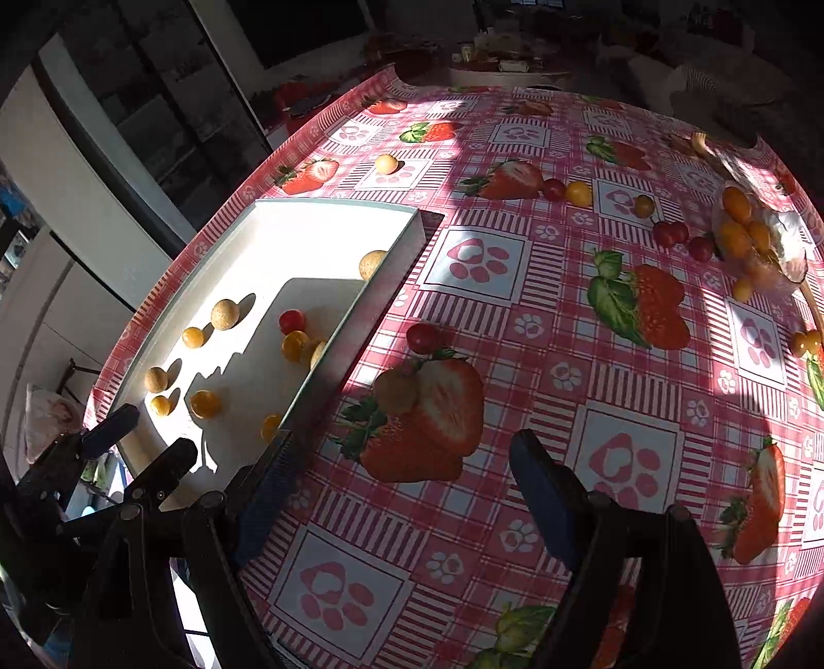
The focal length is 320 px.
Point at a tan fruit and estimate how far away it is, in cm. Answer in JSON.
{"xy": [395, 392], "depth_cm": 17.1}
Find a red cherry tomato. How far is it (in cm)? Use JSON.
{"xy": [423, 337], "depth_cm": 18.7}
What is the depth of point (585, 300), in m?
0.186
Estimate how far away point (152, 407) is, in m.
0.213
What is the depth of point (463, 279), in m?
0.217
